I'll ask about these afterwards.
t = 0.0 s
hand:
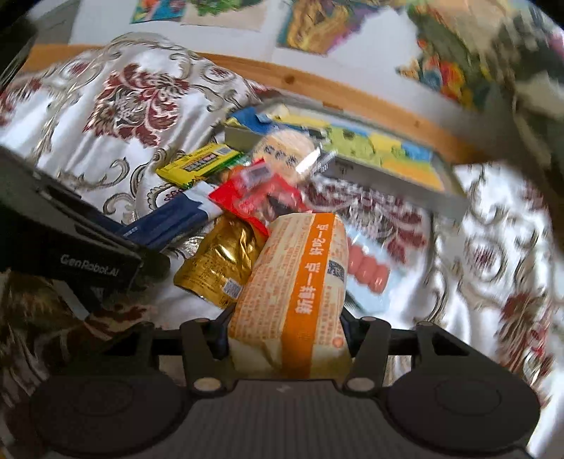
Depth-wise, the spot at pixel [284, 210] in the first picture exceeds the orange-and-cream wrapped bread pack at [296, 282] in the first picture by 12.8 centimeters.
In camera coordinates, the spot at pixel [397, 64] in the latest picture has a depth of 45.1 centimeters.
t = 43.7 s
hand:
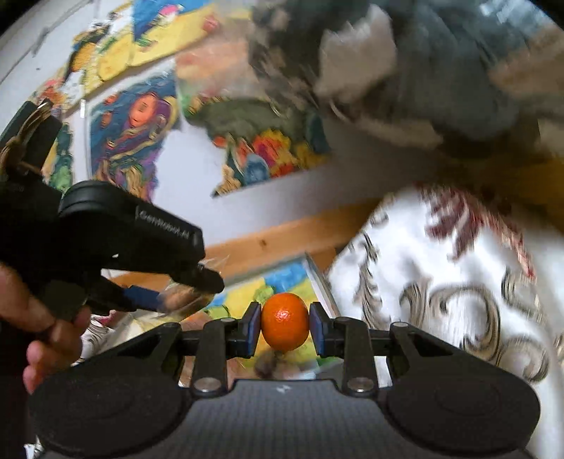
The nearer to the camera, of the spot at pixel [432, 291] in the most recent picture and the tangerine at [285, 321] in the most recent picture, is the tangerine at [285, 321] in the most recent picture.
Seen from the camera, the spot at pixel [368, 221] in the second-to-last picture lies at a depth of 27.2 centimeters.
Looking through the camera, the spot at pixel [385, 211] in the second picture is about 30.4 centimeters away.
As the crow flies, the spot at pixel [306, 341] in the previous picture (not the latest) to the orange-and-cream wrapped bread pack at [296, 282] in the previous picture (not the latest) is 2.9 centimeters.
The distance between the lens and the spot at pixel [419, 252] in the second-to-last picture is 25.8 centimeters.
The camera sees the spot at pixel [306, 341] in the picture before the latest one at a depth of 9.0 centimeters.
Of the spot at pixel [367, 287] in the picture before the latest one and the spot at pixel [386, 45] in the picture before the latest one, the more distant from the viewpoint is the spot at pixel [386, 45] in the picture before the latest one.
